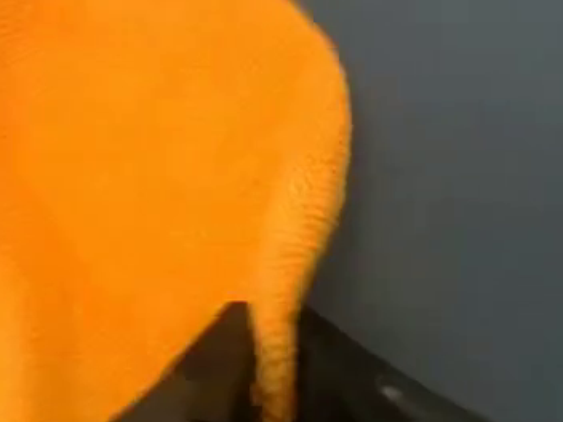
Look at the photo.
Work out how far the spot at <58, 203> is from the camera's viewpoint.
~133mm
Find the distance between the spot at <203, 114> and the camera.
~131mm
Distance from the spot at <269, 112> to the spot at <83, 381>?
~82mm
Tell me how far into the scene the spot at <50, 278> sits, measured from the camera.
~130mm
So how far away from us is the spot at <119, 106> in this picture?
~134mm
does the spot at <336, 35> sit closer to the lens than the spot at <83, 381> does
No
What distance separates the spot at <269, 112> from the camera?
~130mm
